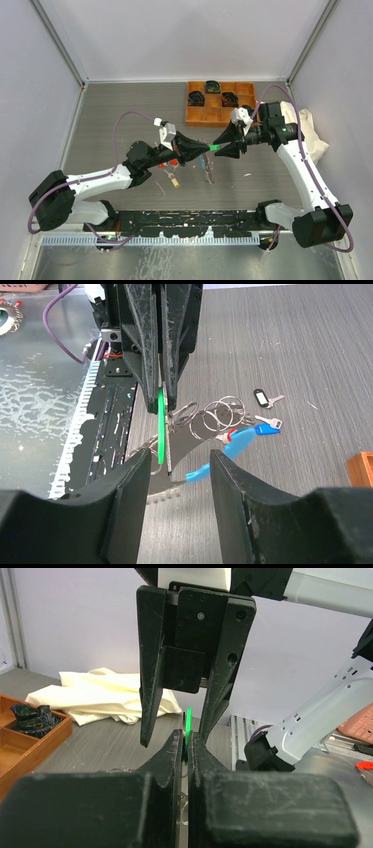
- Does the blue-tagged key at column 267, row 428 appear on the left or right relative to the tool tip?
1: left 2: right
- 2
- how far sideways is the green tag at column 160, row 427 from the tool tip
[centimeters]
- Left 1.0 cm
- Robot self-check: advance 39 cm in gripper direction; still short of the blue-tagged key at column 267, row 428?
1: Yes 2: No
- 2
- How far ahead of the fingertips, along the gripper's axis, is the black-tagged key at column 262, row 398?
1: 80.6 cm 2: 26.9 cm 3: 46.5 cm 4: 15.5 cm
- 2
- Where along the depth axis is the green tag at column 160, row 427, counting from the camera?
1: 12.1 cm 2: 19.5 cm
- 1
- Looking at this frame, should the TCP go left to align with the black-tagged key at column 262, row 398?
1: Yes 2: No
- 2
